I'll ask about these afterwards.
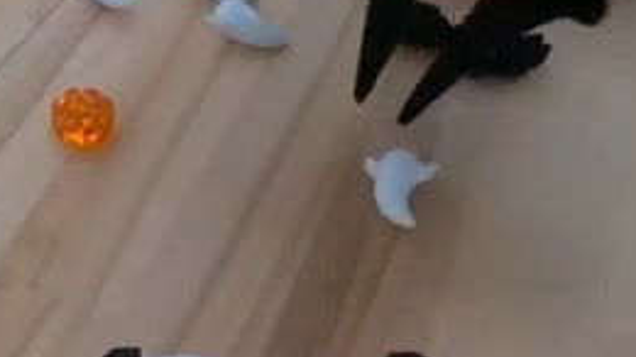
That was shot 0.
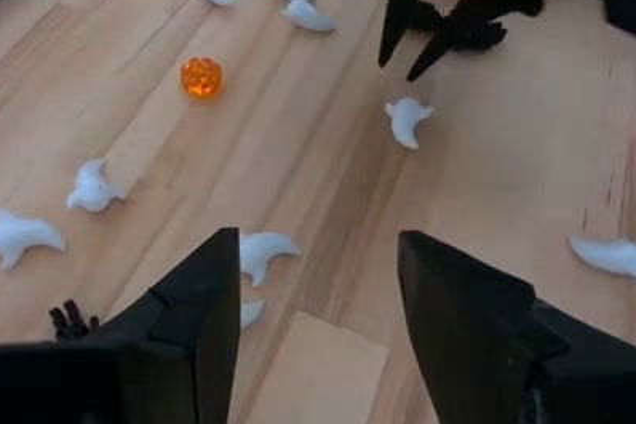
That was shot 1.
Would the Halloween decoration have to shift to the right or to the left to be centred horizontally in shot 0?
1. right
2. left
1
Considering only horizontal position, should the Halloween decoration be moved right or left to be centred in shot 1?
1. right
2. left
1
